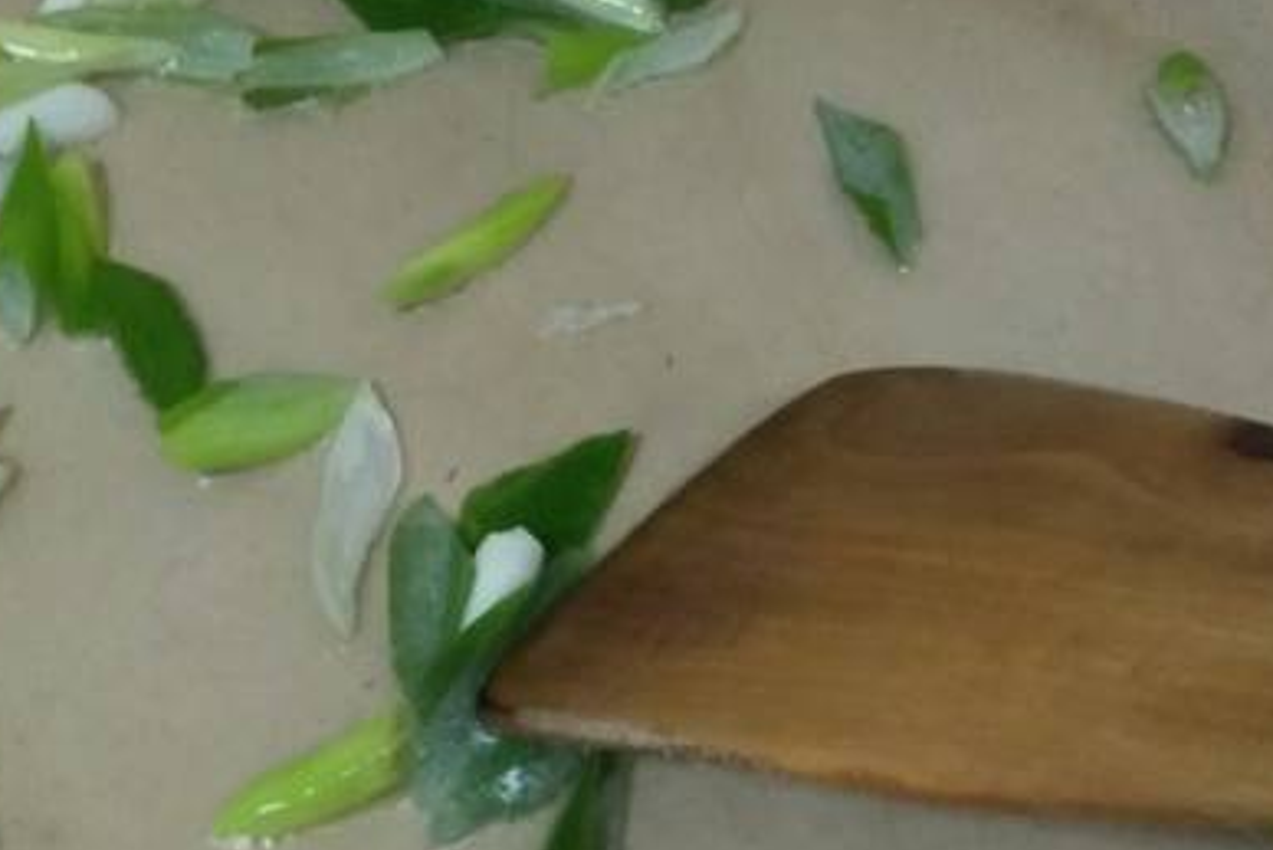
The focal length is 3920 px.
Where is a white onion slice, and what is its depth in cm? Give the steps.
Position in the image: (352, 503)
Edge pixels: (329, 625), (375, 388)
Size in the image = √((375 − 329)² + (625 − 388)²) = 241 px
True size ≈ 2.7 cm
Depth = focal length × true size ÷ size in the image = 3920 × 2.7 ÷ 241 = 43.9 cm
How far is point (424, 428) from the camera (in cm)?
44.2
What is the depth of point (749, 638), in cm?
40.0
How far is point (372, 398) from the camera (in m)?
0.441
